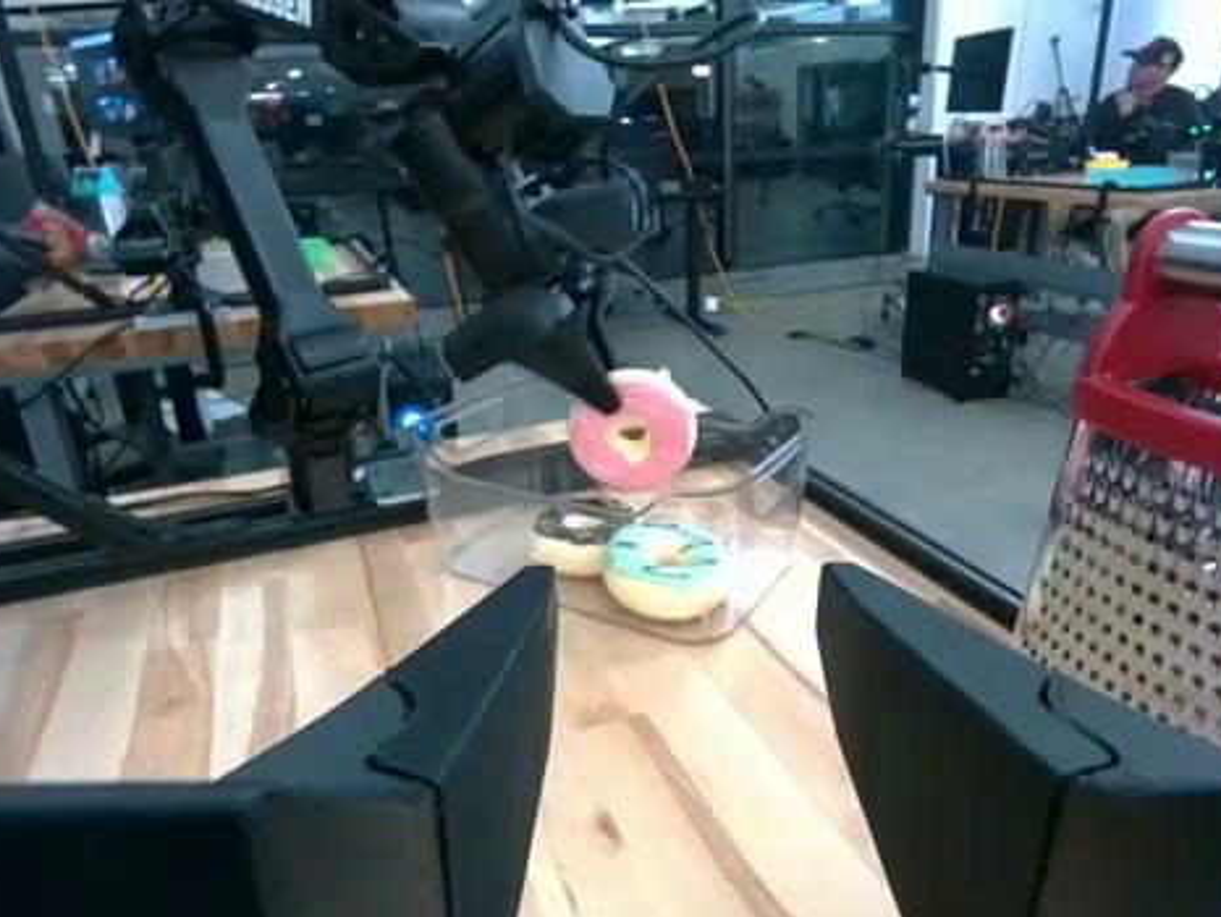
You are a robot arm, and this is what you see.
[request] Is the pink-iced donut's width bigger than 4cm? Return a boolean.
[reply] true
